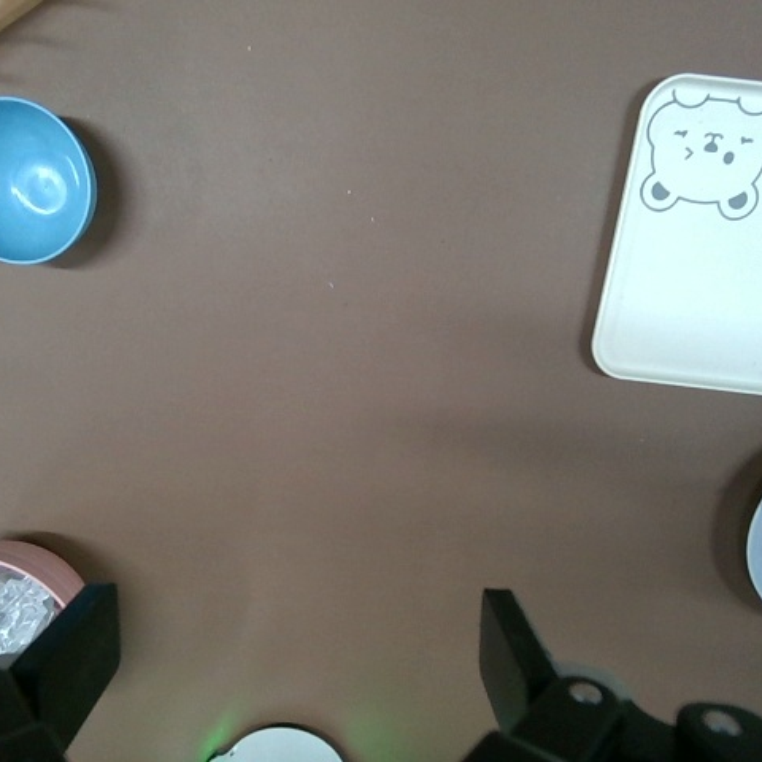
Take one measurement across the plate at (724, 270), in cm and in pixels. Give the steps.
Physical span: about 27.0 cm
Edges: (715, 388), (748, 82)
Span in the image = sqrt((748 - 715)^2 + (388 - 82)^2) = 308 px
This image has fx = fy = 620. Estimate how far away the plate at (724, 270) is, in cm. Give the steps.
Distance = focal length * physical span / span in the image = 620 * 27.0 / 308 = 54.4 cm
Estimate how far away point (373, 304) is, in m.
0.583
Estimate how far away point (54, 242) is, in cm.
55.5
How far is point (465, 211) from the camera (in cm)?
56.0
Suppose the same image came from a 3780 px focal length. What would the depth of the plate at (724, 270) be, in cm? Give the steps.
Distance = focal length * physical span / span in the image = 3780 * 27.0 / 308 = 331.4 cm
